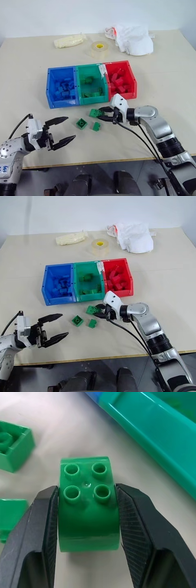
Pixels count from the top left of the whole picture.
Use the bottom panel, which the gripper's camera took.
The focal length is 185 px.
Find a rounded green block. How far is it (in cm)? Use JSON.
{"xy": [87, 503], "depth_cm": 9.3}
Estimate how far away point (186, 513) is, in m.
0.115
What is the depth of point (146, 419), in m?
0.113
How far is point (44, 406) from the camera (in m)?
0.188
